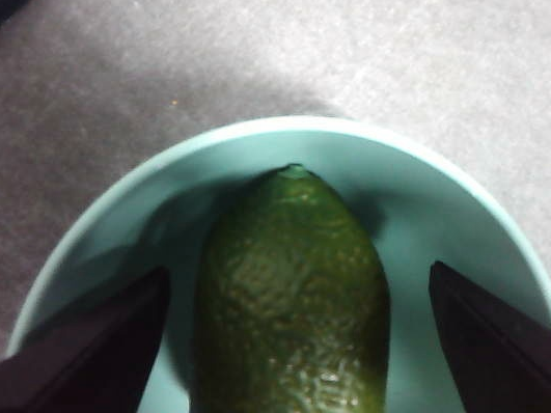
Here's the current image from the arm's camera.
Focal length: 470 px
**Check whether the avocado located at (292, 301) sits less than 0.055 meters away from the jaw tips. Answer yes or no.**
Yes.

